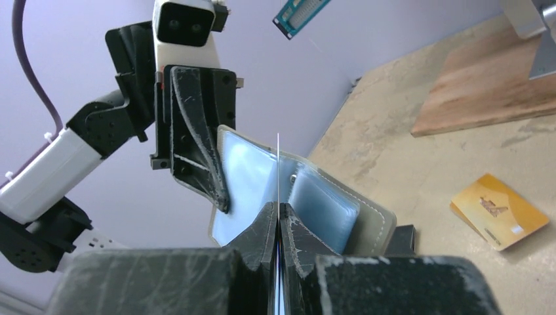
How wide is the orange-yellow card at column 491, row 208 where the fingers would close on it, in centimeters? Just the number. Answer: 6.0
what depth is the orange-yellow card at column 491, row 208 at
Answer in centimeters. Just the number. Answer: 31.7
